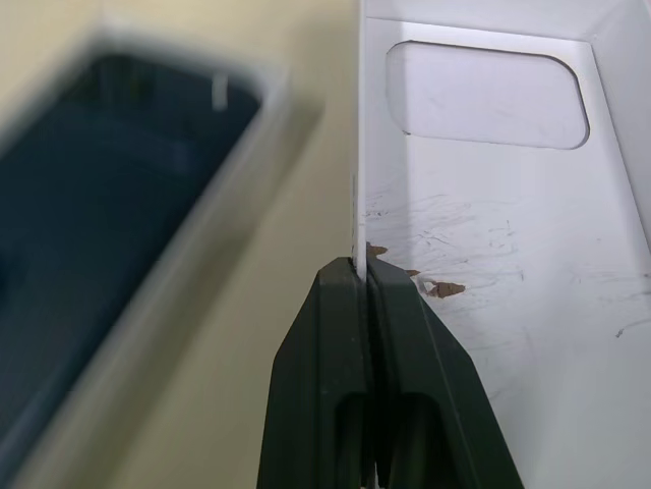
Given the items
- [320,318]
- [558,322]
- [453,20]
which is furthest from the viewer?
[453,20]

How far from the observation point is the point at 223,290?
0.12 meters

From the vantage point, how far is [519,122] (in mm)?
147

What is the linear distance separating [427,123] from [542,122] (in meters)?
0.05

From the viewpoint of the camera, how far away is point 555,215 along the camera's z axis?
0.13 metres

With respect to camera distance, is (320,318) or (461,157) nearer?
(320,318)

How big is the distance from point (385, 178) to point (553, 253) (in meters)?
0.06

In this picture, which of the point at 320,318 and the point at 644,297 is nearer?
the point at 320,318

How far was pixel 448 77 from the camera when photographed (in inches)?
6.02

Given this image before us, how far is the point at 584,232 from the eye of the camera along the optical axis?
129mm

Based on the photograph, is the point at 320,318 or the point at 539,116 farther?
the point at 539,116

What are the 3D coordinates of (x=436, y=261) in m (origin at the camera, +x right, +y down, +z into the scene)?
(0.034, 0.005, 0.117)

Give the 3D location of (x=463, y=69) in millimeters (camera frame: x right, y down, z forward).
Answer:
(56, -68, 155)

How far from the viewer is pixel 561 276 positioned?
0.12 m

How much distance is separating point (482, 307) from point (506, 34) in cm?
12.4

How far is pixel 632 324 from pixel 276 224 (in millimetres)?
111

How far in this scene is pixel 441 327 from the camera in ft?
0.22

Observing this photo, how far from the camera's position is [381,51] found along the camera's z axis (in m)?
0.16

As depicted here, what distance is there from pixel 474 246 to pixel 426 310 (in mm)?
58

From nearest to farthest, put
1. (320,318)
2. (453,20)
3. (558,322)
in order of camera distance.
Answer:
(320,318) < (558,322) < (453,20)

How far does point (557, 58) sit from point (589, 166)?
2.11 inches

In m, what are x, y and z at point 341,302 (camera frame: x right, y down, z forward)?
(0.004, 0.010, 0.071)

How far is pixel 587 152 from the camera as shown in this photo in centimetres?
14.6
